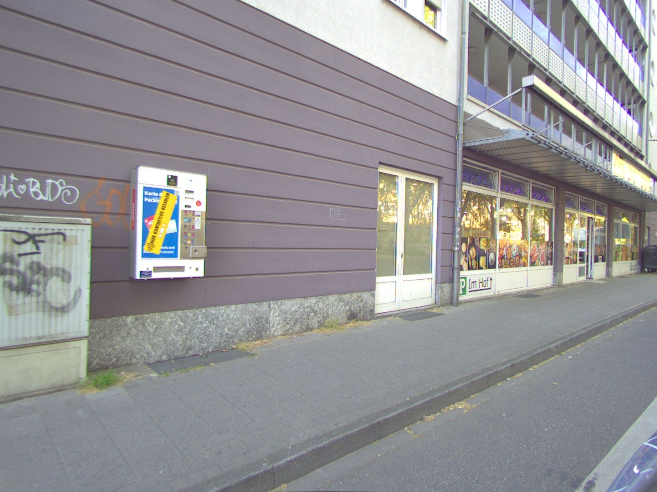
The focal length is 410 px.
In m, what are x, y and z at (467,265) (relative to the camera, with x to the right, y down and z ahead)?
(3.03, 0.41, 8.82)

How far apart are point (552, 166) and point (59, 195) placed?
1073 cm

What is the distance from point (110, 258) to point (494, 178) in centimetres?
873

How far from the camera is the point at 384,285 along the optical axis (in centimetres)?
690

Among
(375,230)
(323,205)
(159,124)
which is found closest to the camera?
(159,124)

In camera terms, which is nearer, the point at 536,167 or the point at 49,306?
the point at 49,306

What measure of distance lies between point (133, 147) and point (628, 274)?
2042 centimetres

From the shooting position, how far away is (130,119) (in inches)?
156

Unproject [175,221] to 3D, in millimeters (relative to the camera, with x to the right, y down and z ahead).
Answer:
(-1501, -234, 4008)

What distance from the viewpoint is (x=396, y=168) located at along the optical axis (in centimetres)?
700

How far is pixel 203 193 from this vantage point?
4.22 metres

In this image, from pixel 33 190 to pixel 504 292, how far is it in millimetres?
9457

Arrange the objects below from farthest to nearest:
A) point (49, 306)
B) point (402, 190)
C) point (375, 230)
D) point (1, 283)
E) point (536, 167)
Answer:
point (536, 167), point (402, 190), point (375, 230), point (49, 306), point (1, 283)

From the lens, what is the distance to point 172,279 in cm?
426

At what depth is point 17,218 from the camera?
3126 mm

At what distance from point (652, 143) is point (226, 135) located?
82.1 feet

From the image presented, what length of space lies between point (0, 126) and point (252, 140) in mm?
2389

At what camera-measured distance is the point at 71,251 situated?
3382mm

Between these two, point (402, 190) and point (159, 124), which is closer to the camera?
point (159, 124)

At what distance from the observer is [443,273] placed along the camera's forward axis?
313 inches

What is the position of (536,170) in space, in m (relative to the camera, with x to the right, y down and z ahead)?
(5.64, -1.97, 11.01)

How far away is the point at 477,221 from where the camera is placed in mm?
27996
